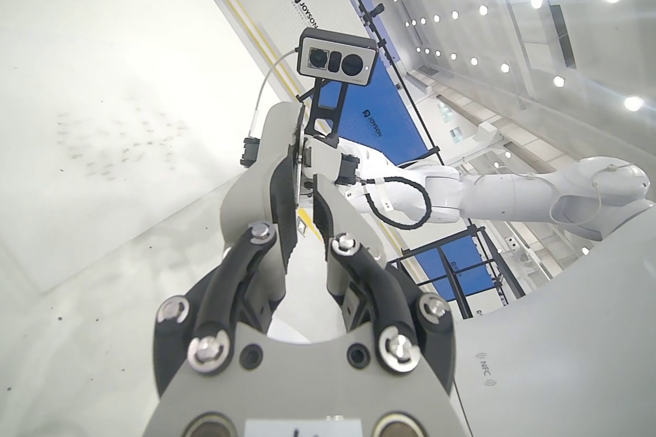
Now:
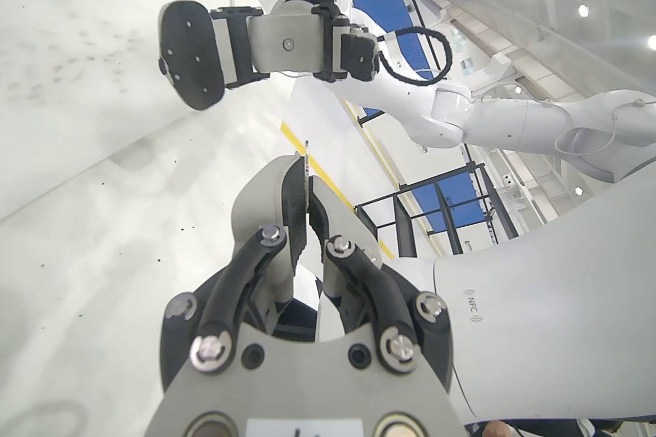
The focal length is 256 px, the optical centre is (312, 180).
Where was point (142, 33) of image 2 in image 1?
[187, 123]
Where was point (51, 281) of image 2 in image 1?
[104, 335]
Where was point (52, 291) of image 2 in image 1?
[104, 345]
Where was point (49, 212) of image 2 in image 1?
[108, 271]
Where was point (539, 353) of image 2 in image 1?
[555, 413]
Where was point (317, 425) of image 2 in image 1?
on the gripper
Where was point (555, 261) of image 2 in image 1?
[558, 318]
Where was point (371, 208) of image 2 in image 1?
hidden
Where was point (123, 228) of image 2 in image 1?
[163, 288]
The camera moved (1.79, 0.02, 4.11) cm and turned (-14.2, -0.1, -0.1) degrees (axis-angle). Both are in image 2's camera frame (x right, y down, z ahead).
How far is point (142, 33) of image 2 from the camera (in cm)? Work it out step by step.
Same point in image 1: (187, 123)
Lens distortion: too large to triangulate
Estimated depth ~ 25.7 cm
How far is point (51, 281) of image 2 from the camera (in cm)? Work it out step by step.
Same point in image 1: (104, 335)
Lens distortion: too large to triangulate
Estimated depth ~ 14.8 cm
